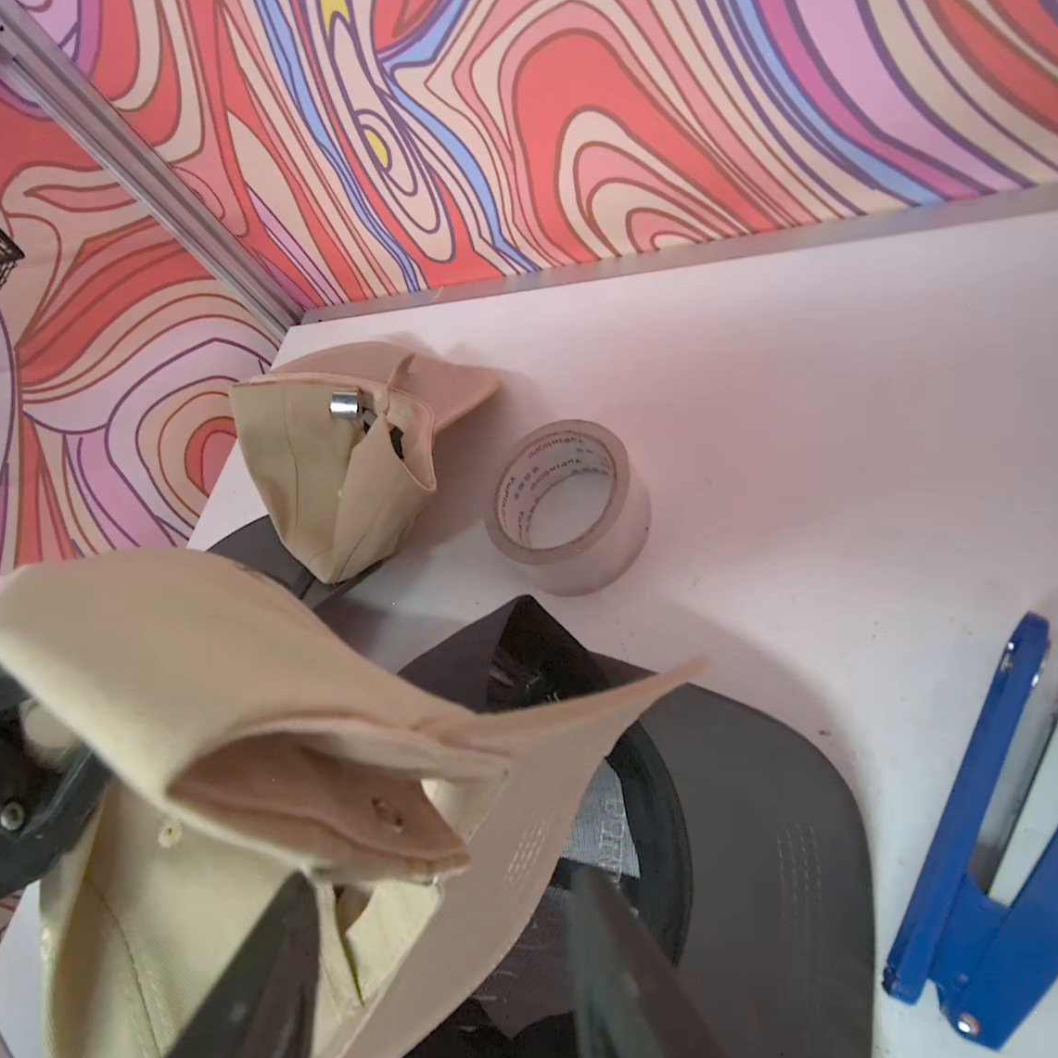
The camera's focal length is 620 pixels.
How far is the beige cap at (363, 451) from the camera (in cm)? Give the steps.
True size ~ 20.4 cm
Opposite edges: (260, 495), (486, 399)
Size in pixels = sqrt((486 - 260)**2 + (495 - 399)**2) = 246 px
Distance from the camera = focal length * true size / size in pixels = 620 * 20.4 / 246 = 51.4 cm
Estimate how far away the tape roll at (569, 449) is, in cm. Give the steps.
True size ~ 10.6 cm
Opposite edges: (515, 451), (629, 565)
Size in pixels = sqrt((629 - 515)**2 + (565 - 451)**2) = 161 px
Distance from the camera = focal length * true size / size in pixels = 620 * 10.6 / 161 = 40.8 cm
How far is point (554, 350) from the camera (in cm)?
51.5
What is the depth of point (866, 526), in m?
0.334
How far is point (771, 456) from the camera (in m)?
0.378
